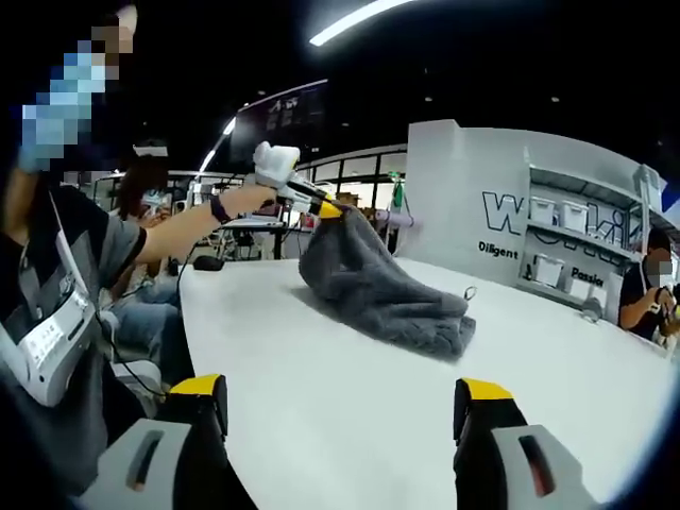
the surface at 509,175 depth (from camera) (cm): 213.6
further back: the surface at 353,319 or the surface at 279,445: surface at 353,319
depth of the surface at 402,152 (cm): 365.1
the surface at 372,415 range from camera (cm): 17.0
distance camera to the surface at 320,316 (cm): 37.7
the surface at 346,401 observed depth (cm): 18.8
